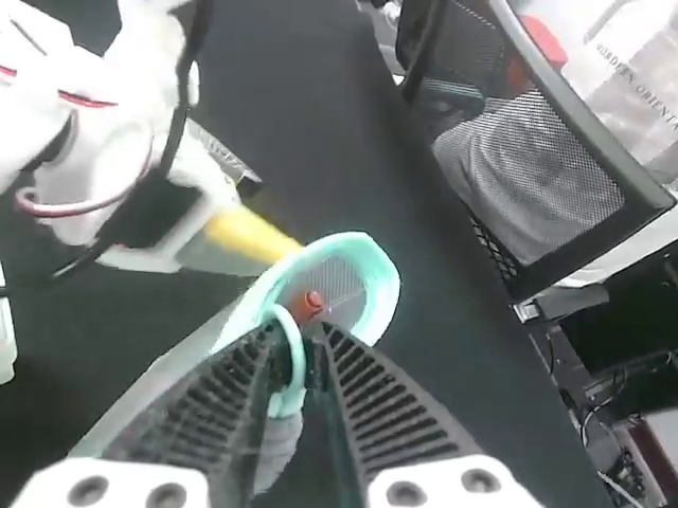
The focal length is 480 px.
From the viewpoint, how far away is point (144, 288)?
0.366m

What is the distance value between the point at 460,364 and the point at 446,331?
3.4cm

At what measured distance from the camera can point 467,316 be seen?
19.85 inches

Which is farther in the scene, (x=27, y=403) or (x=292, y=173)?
(x=292, y=173)

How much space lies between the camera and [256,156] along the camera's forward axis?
1.579 feet

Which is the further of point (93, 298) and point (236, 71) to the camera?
point (236, 71)

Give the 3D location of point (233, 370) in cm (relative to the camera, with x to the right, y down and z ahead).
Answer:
(-2.2, 2.7, 10.7)

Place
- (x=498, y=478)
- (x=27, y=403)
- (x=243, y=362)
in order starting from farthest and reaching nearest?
(x=27, y=403) → (x=243, y=362) → (x=498, y=478)

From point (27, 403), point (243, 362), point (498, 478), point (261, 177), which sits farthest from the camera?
point (261, 177)

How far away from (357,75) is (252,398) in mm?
586

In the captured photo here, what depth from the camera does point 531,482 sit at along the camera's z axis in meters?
0.440

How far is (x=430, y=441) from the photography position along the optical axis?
0.087 metres

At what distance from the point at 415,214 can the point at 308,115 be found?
0.165 metres

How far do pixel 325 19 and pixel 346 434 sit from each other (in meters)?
0.664

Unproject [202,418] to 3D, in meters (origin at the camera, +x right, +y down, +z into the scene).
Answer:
(-0.025, 0.032, 0.092)

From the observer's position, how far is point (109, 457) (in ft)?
0.268

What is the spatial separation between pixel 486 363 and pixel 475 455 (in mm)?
430

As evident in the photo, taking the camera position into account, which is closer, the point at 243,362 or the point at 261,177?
the point at 243,362

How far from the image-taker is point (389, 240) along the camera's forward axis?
0.505 m

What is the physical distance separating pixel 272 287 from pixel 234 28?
50.6cm

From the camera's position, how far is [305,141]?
52.2cm

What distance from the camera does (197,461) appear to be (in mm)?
82

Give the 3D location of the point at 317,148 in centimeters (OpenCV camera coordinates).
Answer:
(-1.7, -10.8, 52.5)
